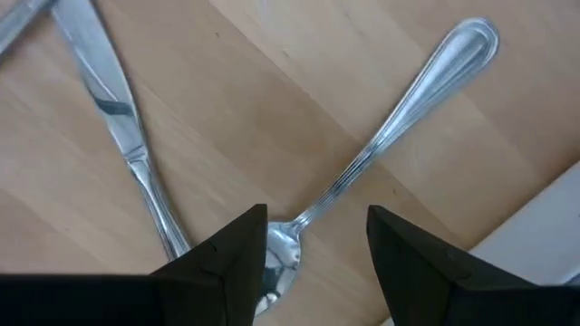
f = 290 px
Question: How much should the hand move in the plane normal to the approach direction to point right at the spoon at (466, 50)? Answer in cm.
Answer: right: 6.3 and up: 5.8

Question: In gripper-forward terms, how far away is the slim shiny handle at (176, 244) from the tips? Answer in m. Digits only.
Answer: 0.031

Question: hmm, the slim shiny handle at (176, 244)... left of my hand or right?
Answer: left

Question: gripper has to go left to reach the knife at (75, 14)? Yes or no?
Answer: Yes

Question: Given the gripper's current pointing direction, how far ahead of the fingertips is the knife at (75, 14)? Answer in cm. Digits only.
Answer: 4.3

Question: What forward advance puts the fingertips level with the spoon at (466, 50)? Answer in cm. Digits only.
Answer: 3.5

